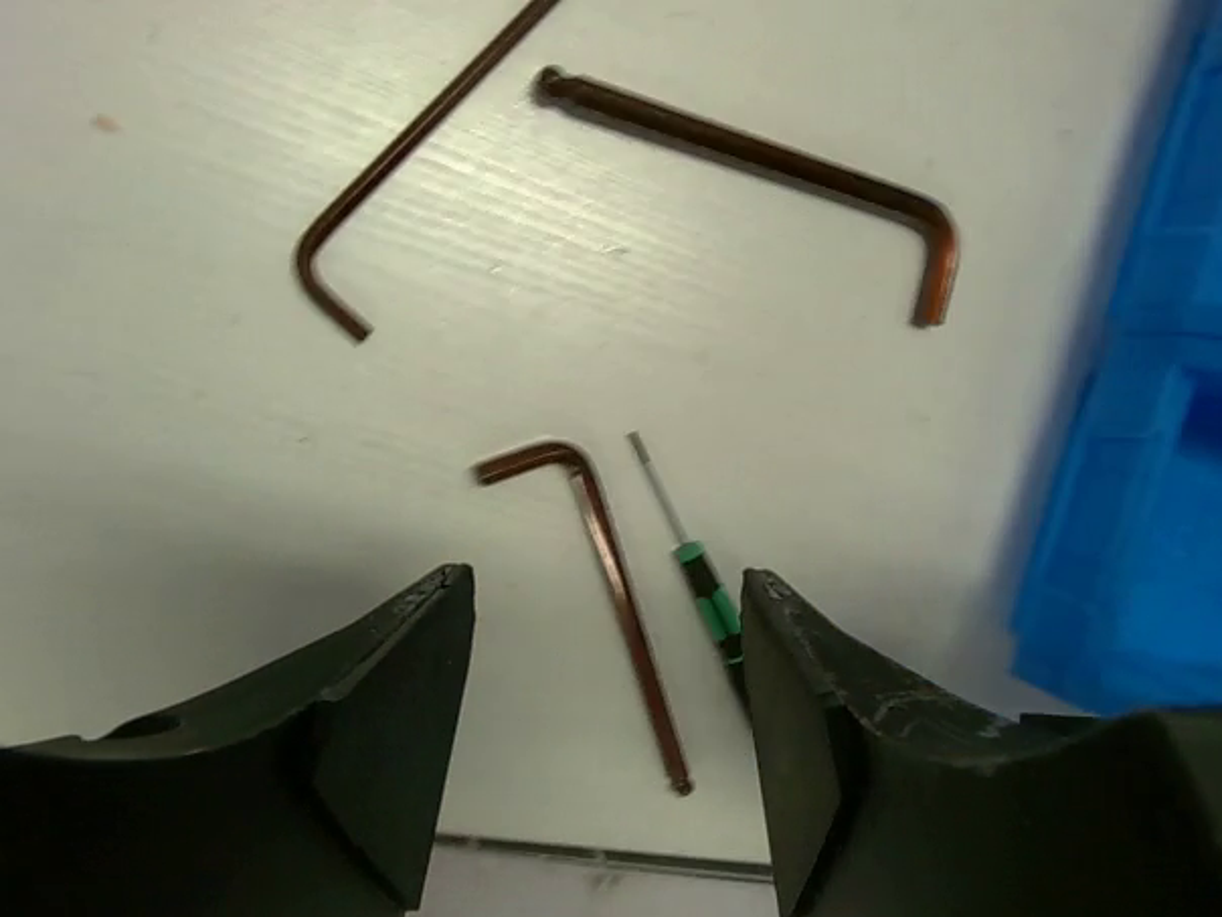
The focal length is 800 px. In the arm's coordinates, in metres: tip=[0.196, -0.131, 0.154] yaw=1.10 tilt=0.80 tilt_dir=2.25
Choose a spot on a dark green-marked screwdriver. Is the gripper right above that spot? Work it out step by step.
Dark green-marked screwdriver: at (717, 608)
Going straight down, the gripper lands at: (466, 478)
Gap right in the picture ≈ 0.095 m
Gap up in the picture ≈ -0.057 m
Picture right, in the arm's axes = (cos(yaw), sin(yaw)) = (cos(1.10), sin(1.10)) = (0.454, 0.891)
Picture up, in the arm's axes = (-sin(yaw), cos(yaw)) = (-0.891, 0.454)
Move = gap right × picture right + gap up × picture up = 0.095 × (0.454, 0.891) + (-0.057) × (-0.891, 0.454) = (0.094, 0.059) m
Goal = tip + move = (0.196, -0.131) + (0.094, 0.059) = (0.290, -0.072) m
Length of the move = √(0.094² + 0.059²) = 0.111 m
Lined up (within 0.02 m)? 0.111 ≥ 0.02, so no
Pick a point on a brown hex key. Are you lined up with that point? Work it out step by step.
Brown hex key: at (442, 106)
Going straight down, the gripper lands at: (466, 478)
Gap right in the picture ≈ -0.004 m
Gap up in the picture ≈ 0.120 m
Picture right, in the arm's axes = (cos(yaw), sin(yaw)) = (cos(1.10), sin(1.10)) = (0.454, 0.891)
Picture up, in the arm's axes = (-sin(yaw), cos(yaw)) = (-0.891, 0.454)
Move = gap right × picture right + gap up × picture up = -0.004 × (0.454, 0.891) + 0.120 × (-0.891, 0.454) = (-0.109, 0.051) m
Goal = tip + move = (0.196, -0.131) + (-0.109, 0.051) = (0.087, -0.080) m
Length of the move = √((-0.109)² + 0.051²) = 0.120 m
Lined up (within 0.02 m)? 0.120 ≥ 0.02, so no
